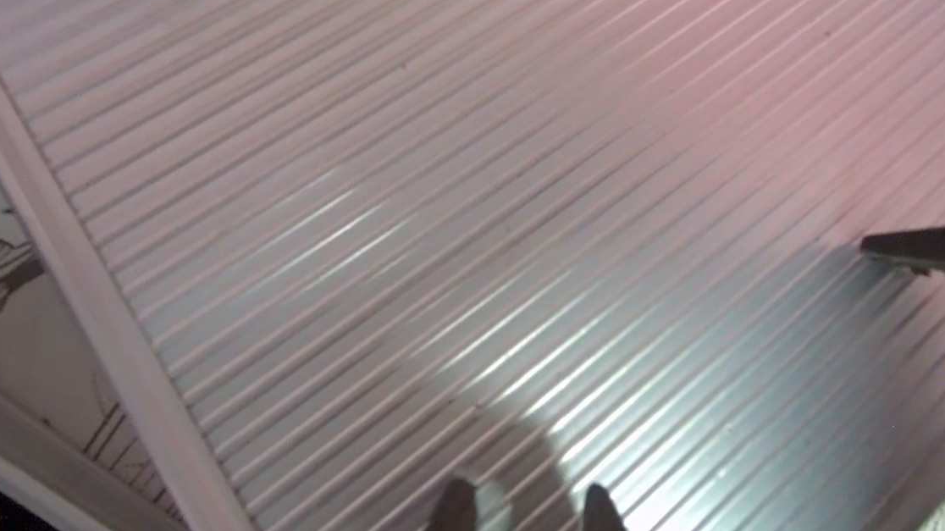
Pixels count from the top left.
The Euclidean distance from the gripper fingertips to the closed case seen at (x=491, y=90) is 0.073m.
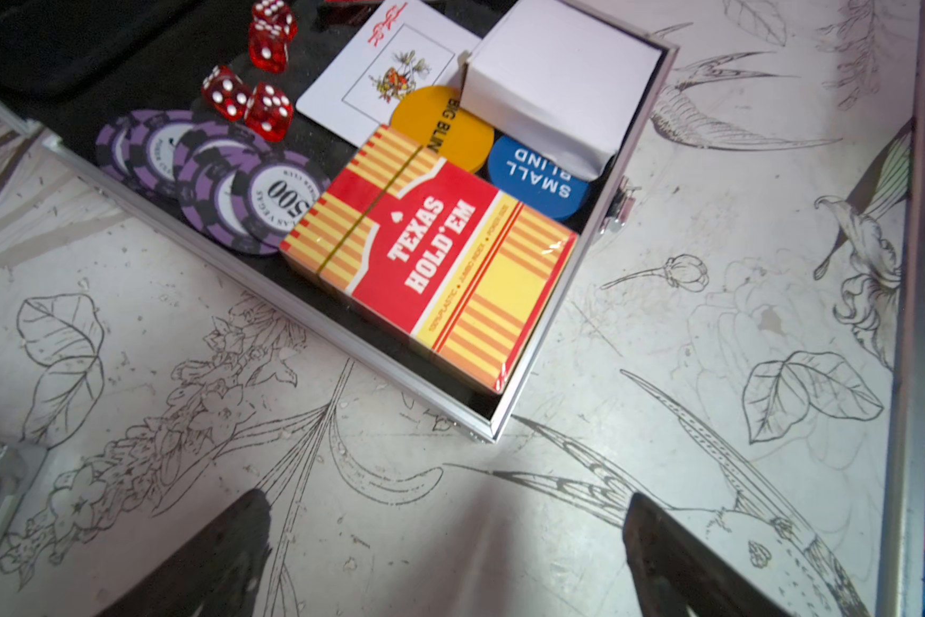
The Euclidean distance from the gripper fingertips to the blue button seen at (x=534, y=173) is 0.130m.
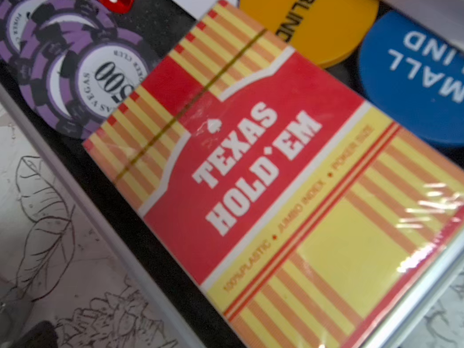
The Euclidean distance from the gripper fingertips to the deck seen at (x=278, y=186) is 0.052m.
